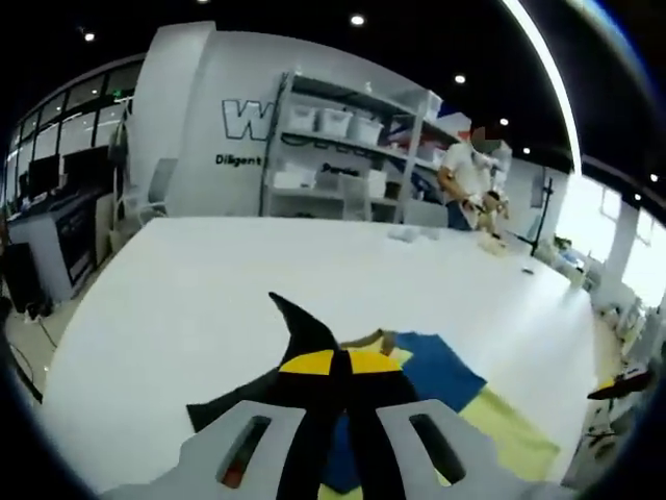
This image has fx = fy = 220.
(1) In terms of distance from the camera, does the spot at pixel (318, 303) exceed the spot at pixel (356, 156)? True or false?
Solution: False.
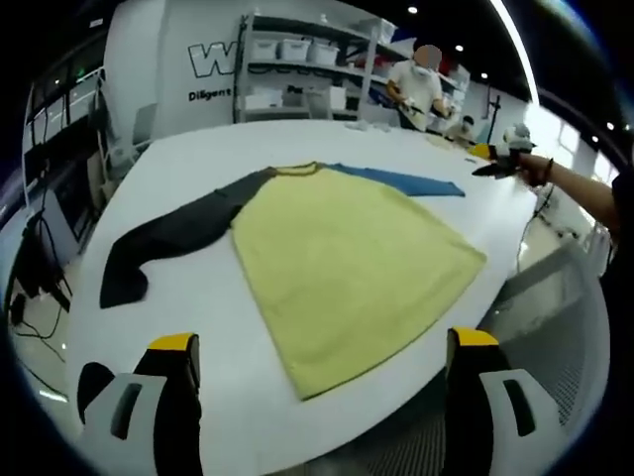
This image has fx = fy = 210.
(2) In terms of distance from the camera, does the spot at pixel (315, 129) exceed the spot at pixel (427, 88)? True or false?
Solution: False.
